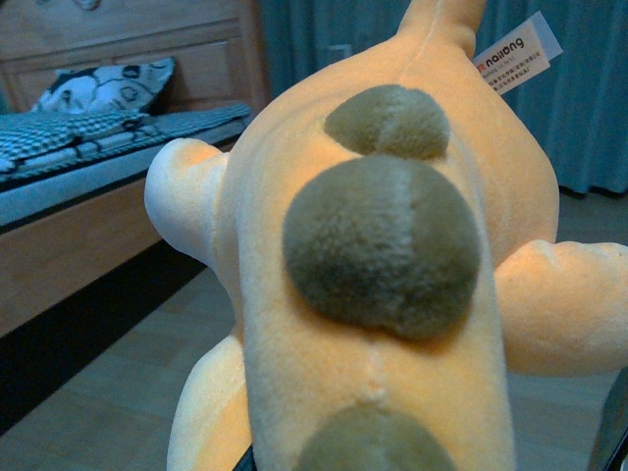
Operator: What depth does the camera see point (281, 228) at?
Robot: About 62 millimetres
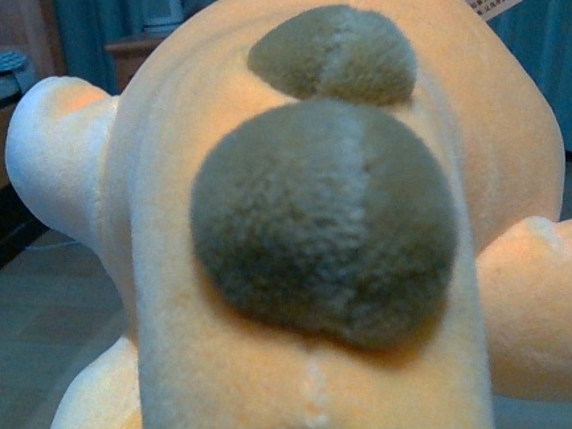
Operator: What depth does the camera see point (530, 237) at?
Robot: About 115 millimetres
